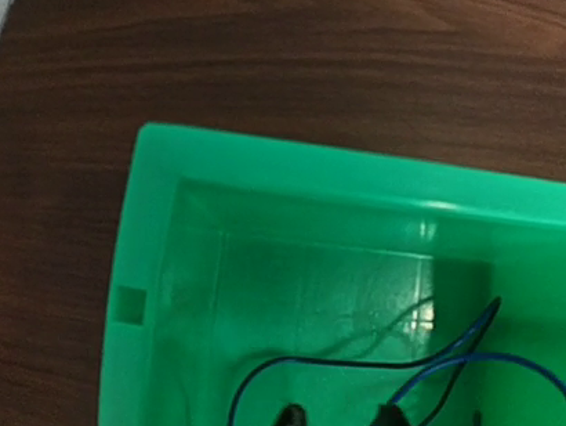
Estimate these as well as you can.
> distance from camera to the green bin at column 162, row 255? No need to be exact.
About 0.09 meters
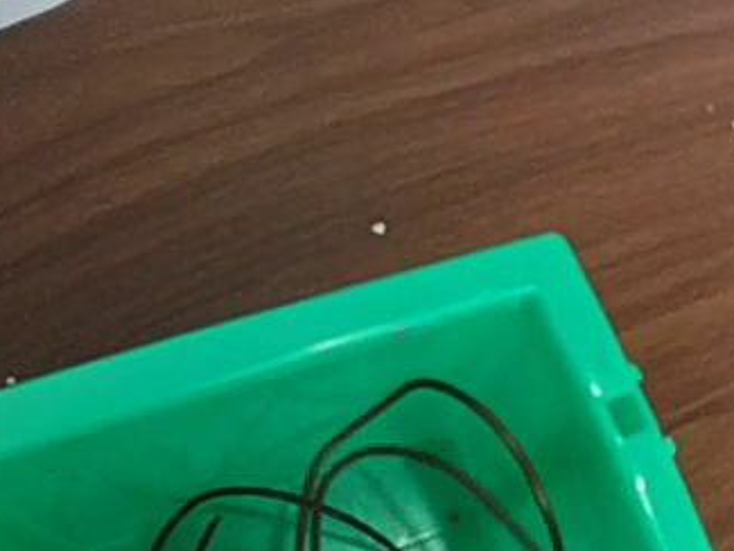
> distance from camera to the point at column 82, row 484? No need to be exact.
About 0.13 meters
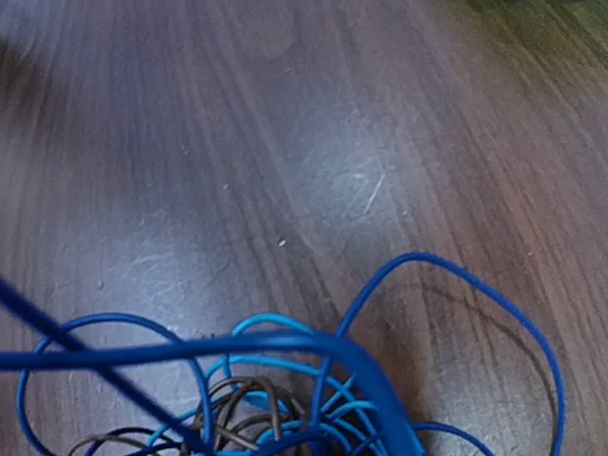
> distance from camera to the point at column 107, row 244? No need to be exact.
About 0.18 meters
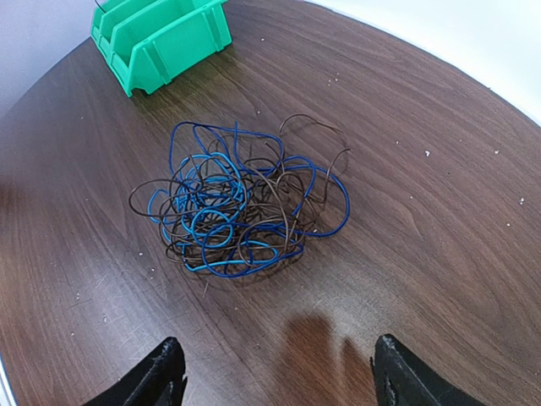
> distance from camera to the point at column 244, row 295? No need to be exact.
About 0.22 meters
